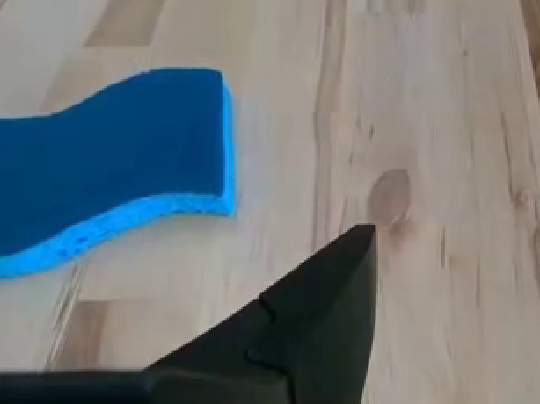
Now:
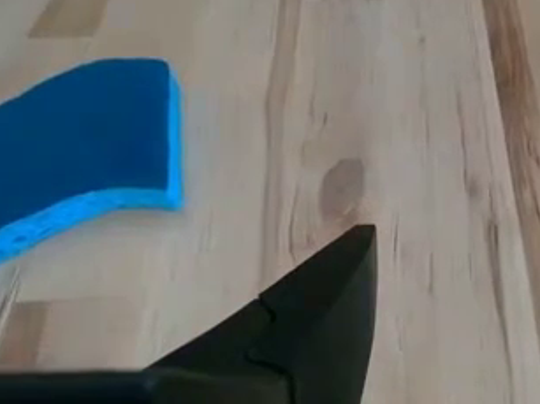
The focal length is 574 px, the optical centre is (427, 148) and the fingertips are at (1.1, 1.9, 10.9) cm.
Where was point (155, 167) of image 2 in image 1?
[208, 173]
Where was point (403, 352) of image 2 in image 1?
[452, 359]
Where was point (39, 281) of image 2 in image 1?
[100, 282]
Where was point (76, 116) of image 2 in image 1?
[135, 123]
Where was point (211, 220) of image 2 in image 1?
[263, 226]
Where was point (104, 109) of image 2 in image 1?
[161, 117]
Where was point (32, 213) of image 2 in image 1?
[93, 216]
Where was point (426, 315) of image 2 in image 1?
[474, 323]
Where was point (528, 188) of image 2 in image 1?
out of view
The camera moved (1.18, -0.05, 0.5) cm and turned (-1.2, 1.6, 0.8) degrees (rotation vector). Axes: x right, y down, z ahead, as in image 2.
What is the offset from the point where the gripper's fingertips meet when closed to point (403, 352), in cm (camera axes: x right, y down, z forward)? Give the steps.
In image 1: (452, 359)
Lens distortion: small
Corrected for the turn = (452, 359) rotated by (1.2, -1.6, -0.8) degrees = (439, 345)
Disparity in x = 439 - 403 = 36 px
Pixels from centre = 439 - 427 = 12 px
Depth = (focal length × move right - pixels from centre × move ahead) / disparity = (574 × 1.18 - 12 × 0.5) / 36 = (677.32 - 6) / 36 = 671.32 / 36 = 18.6 cm
Right of the camera = (x - centre x) × depth / focal length = (403 - 427) × 18.6 / 574 = -0.8 cm
Down from the camera = (y - centre y) × depth / focal length = (352 - 148) × 18.6 / 574 = 6.6 cm
Offset = (right, down, depth) - fingertips = (-0.8, 6.6, 18.6) - (1.1, 1.9, 10.9) = (-1.9, 4.7, 7.7) cm
Is that point where the fingertips would close? no
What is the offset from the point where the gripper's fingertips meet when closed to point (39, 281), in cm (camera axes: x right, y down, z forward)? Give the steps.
In image 1: (100, 282)
Lens distortion: small
Corrected for the turn = (100, 282) rotated by (1.2, -1.6, -0.8) degrees = (82, 276)
Disparity in x = 82 - 39 = 43 px
Pixels from centre = 82 - 427 = -345 px
Depth = (focal length × move right - pixels from centre × move ahead) / disparity = (574 × 1.18 - (-345) × 0.5) / 43 = (677.32 - (-172.5)) / 43 = 849.82 / 43 = 19.8 cm
Right of the camera ≈ -13.6 cm
Down from the camera ≈ 4.7 cm
Offset = (right, down, depth) - fingertips = (-13.6, 4.7, 19.8) - (1.1, 1.9, 10.9) = (-14.7, 2.8, 8.9) cm
Is that point where the fingertips would close? no
